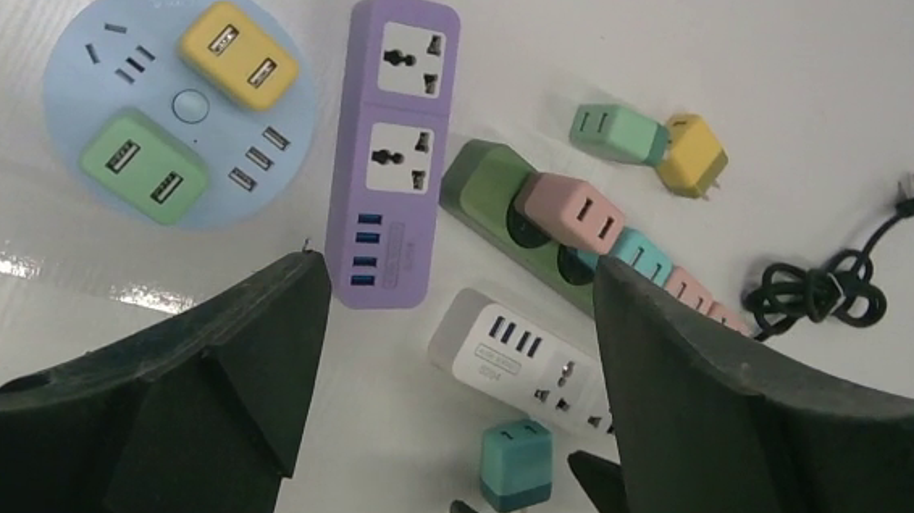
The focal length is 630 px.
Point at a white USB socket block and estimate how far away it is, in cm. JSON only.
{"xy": [496, 350], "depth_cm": 36.2}
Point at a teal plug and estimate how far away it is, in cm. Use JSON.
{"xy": [616, 133], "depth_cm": 37.0}
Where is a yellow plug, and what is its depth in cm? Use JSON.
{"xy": [223, 44], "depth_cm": 23.3}
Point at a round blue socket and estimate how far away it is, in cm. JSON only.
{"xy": [117, 63], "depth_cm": 25.6}
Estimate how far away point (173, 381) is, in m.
0.077
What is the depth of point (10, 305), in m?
0.273
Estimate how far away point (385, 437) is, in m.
0.369
